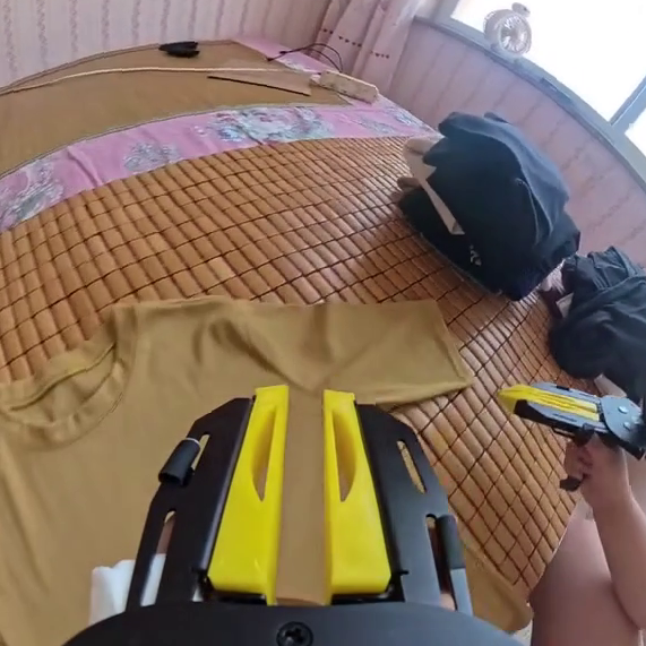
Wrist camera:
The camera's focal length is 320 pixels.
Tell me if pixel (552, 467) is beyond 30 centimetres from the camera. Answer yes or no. Yes.
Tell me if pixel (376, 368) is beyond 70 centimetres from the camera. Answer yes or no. No.
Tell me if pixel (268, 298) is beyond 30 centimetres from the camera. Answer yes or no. Yes.
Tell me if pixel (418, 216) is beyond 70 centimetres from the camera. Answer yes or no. No.
